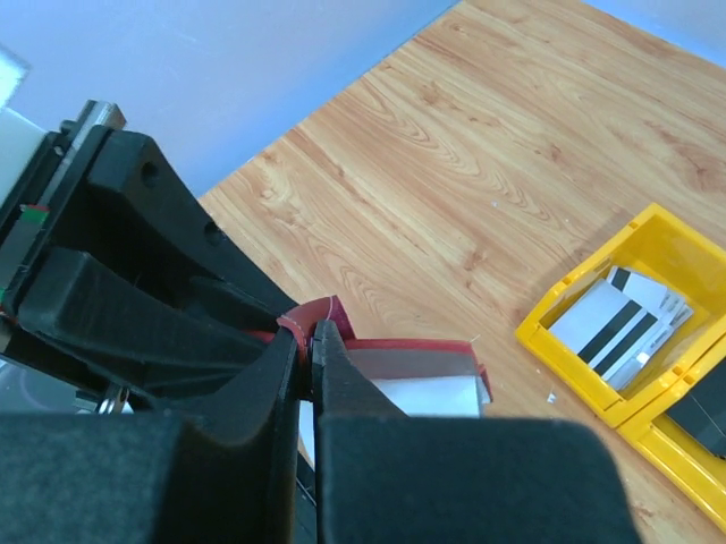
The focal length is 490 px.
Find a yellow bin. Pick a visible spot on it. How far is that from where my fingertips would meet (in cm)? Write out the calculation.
Where the fingertips would meet: pixel (311, 333), depth ≈ 14.9 cm
Yellow bin: pixel (658, 246), depth ≈ 48.4 cm
Ahead = object depth - fingertip depth = 48.4 - 14.9 = 33.5 cm
Right of the fingertips ≈ 33.3 cm
Down from the fingertips ≈ -4.2 cm
Straight-line distance = √(ahead² + right² + down²) = √(33.5² + 33.3² + (-4.2)²) = 47.4 cm
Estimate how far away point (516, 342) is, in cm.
50.9
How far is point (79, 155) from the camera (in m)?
0.137
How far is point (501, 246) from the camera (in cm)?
55.9
